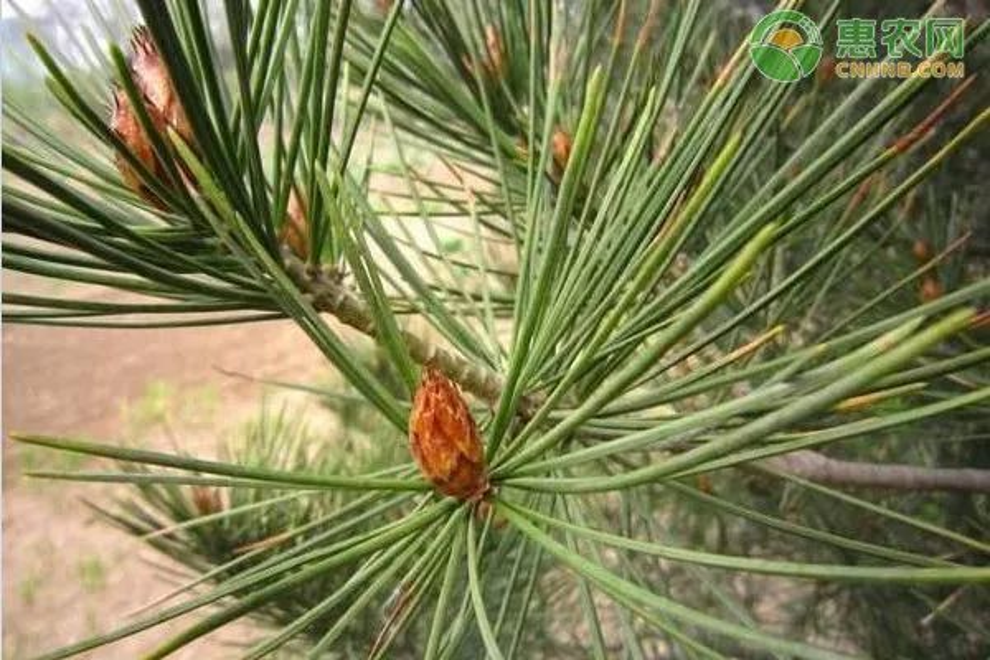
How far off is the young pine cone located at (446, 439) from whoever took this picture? 17 cm
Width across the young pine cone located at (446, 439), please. 1 cm
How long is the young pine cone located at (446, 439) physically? 2 cm
